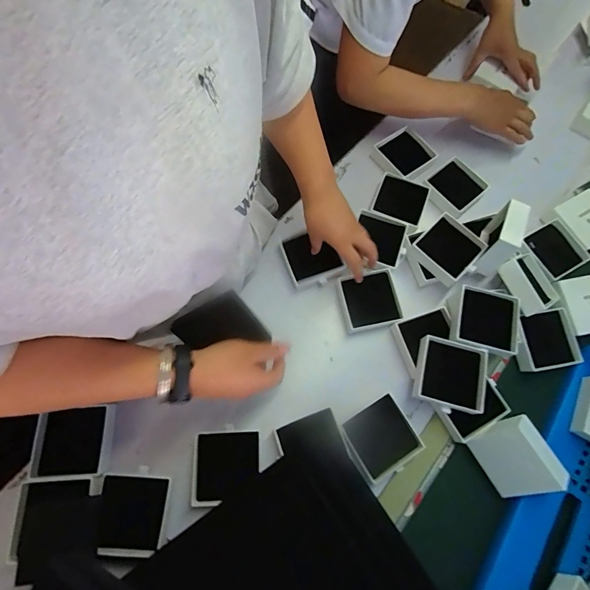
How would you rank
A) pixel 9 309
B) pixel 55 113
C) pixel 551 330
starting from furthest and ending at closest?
pixel 551 330 > pixel 9 309 > pixel 55 113

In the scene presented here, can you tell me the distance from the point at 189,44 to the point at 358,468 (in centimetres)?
49.5

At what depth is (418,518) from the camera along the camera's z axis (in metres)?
0.51

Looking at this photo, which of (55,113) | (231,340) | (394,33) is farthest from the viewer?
(394,33)

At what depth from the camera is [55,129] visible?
0.18 m

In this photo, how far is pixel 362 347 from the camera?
570 mm

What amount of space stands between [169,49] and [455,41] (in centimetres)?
138.3

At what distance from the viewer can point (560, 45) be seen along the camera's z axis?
812 mm

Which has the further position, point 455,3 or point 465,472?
point 455,3

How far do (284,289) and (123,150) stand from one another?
1.313ft

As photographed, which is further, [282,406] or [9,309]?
[282,406]

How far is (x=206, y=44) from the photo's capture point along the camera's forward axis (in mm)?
217

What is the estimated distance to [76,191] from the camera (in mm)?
204

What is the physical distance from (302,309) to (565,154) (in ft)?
2.24

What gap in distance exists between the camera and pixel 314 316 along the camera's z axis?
1.943 feet

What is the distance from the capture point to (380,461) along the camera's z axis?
1.637ft

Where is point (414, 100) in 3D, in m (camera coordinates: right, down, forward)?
(0.200, -0.327, 0.573)

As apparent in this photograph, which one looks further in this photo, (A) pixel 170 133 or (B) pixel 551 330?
(B) pixel 551 330

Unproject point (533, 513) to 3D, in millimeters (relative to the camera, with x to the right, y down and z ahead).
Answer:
(332, 303, 497)

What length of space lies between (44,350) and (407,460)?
18.11 inches

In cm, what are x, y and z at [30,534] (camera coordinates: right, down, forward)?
(-32.3, 29.2, 46.0)

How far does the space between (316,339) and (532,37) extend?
3.146ft

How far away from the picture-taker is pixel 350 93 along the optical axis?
0.59m
